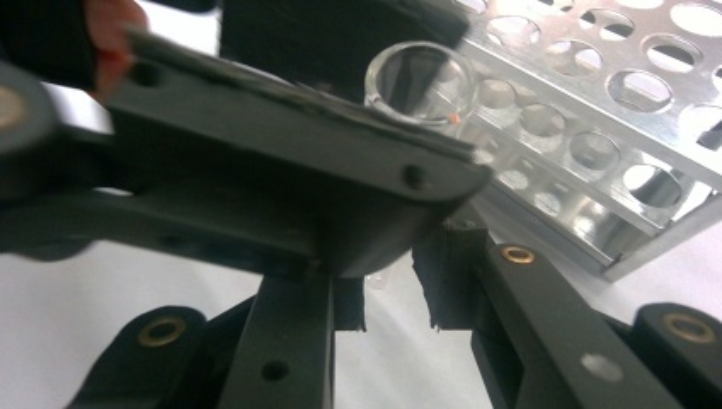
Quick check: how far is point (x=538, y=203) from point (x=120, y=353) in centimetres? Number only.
16.2
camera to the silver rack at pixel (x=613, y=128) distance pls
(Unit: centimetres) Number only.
11.5
